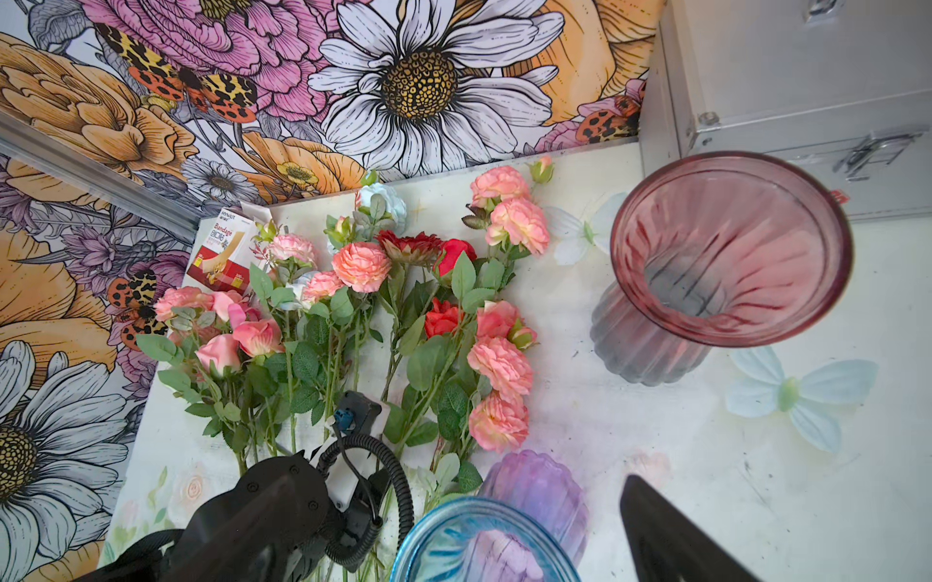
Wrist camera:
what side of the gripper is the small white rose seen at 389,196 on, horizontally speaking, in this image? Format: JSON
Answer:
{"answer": "left"}
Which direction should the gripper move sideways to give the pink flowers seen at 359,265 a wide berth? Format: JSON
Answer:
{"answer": "right"}
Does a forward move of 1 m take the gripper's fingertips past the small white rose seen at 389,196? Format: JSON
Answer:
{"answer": true}
